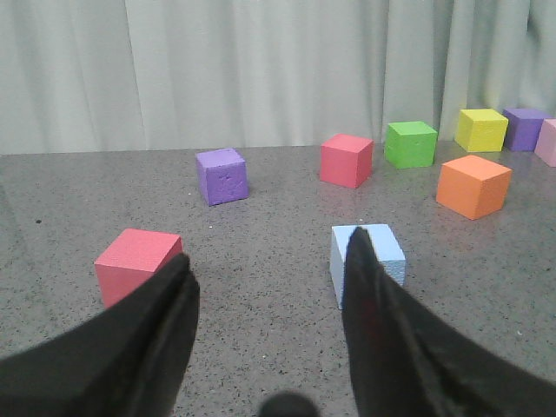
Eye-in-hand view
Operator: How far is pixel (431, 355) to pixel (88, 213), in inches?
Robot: 23.8
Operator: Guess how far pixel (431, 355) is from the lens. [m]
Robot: 0.073
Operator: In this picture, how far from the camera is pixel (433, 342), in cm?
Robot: 7.6
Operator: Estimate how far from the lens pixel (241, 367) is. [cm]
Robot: 36.4
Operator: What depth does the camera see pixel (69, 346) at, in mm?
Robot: 71
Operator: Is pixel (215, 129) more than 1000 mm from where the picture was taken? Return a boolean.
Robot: False
